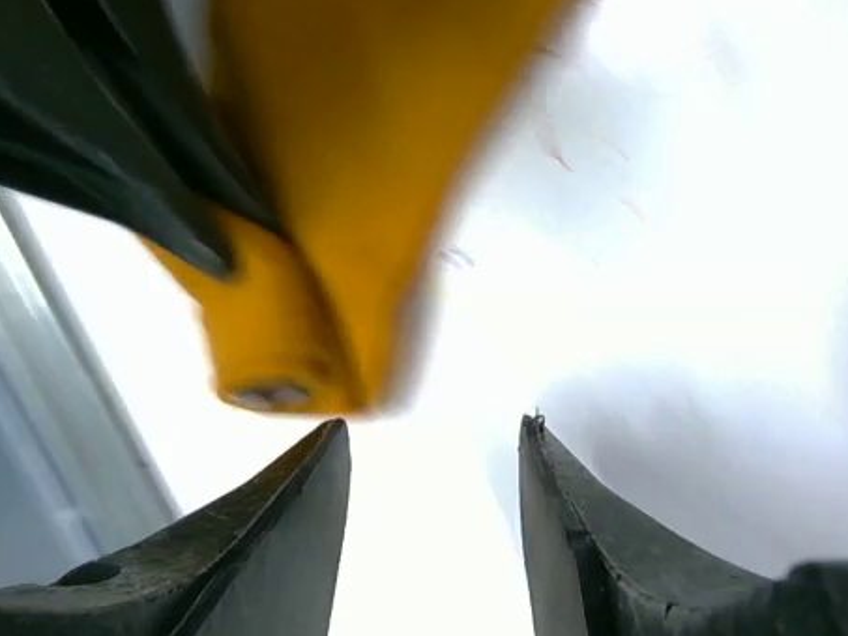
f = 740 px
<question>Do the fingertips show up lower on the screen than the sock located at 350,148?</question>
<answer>Yes</answer>
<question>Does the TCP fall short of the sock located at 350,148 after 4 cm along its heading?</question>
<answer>Yes</answer>
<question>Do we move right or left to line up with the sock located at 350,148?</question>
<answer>Left</answer>
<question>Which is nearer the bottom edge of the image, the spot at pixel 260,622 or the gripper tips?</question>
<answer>The spot at pixel 260,622</answer>
